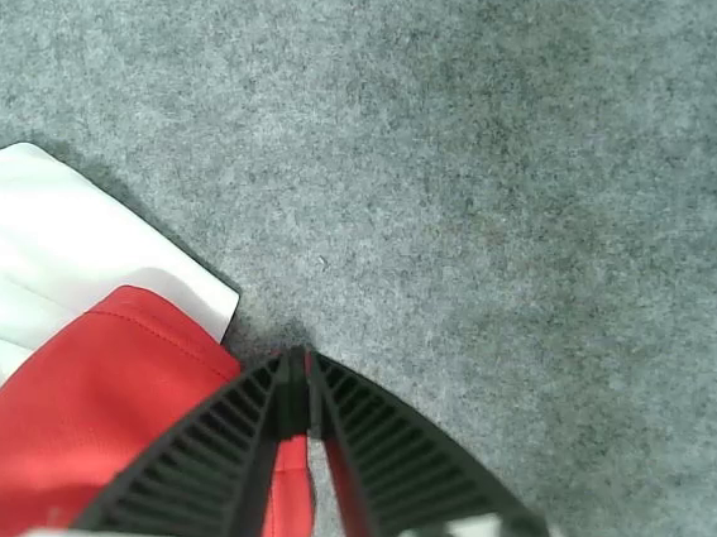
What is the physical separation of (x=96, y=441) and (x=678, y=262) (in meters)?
0.24

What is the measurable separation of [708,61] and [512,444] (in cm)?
18.0

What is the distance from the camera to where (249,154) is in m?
0.24

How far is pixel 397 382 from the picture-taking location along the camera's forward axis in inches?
10.10

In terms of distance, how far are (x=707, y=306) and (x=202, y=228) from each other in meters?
0.22

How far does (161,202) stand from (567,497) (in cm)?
22.4

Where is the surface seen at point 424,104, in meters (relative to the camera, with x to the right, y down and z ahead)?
(0.027, -0.069, 0.240)

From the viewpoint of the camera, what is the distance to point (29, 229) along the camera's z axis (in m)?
0.22

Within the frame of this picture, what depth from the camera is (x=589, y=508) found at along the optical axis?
263 millimetres

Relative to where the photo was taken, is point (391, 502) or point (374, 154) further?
point (374, 154)

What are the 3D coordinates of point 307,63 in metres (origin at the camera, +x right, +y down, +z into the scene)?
(-0.021, -0.086, 0.238)

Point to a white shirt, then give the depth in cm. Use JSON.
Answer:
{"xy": [38, 253], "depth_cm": 21.9}

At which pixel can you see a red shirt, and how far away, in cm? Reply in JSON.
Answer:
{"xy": [76, 428], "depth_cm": 18.5}

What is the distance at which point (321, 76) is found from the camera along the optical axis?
23.9 centimetres

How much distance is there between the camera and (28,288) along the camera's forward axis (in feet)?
0.70

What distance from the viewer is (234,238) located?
0.25 metres

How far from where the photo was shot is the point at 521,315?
0.25m

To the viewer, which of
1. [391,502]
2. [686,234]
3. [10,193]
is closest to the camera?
[391,502]
